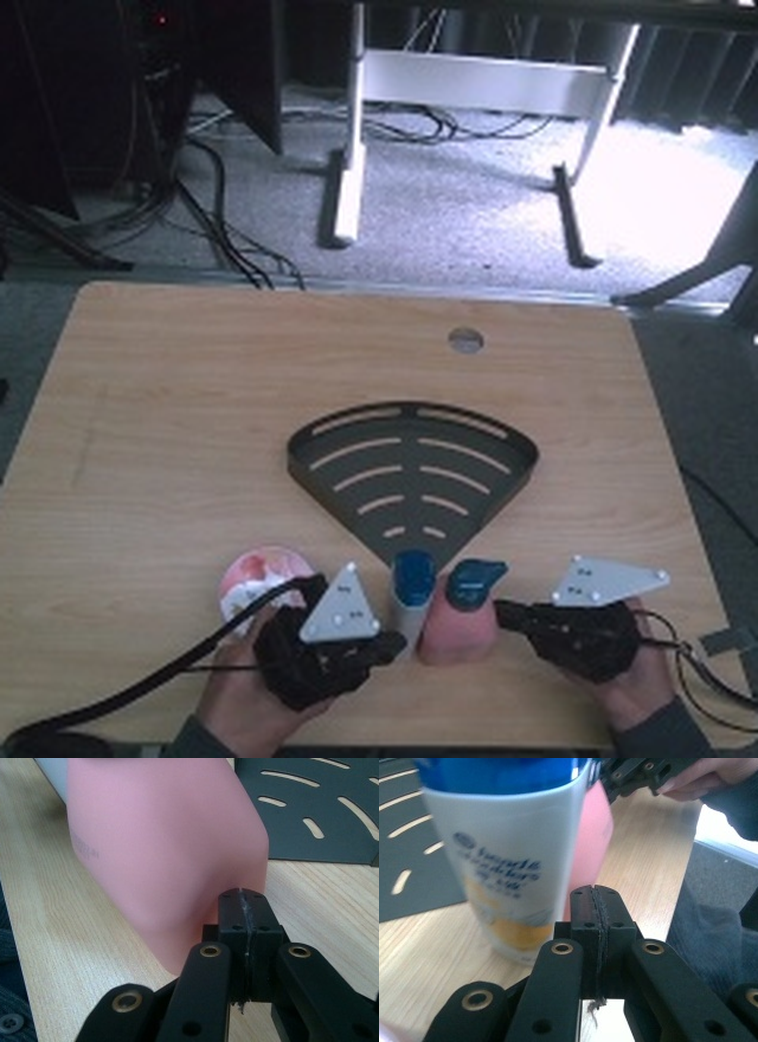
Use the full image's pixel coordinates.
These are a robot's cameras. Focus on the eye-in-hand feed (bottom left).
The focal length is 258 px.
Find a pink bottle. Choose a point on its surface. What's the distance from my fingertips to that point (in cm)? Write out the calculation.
Where the fingertips would meet: at (234, 914), depth ≈ 11.2 cm
Pink bottle: at (165, 847), depth ≈ 8.7 cm
Ahead = object depth − fingertip depth = 8.7 − 11.2 = -2.5 cm
Right of the fingertips ≈ -2.5 cm
Down from the fingertips ≈ -2.4 cm
Straight-line distance = √(ahead² + right² + down²) = √((-2.5)² + (-2.5)² + (-2.4)²) = 4.3 cm
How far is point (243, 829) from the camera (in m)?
0.10
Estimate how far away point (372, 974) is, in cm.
13.2
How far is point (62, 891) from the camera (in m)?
0.19
